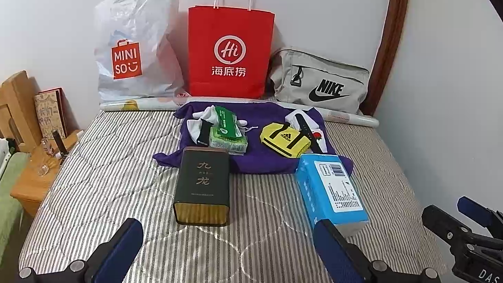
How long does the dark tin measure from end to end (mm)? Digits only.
131
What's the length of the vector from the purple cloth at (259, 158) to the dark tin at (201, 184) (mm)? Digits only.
140
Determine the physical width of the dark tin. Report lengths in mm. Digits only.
78
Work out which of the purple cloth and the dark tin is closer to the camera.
dark tin
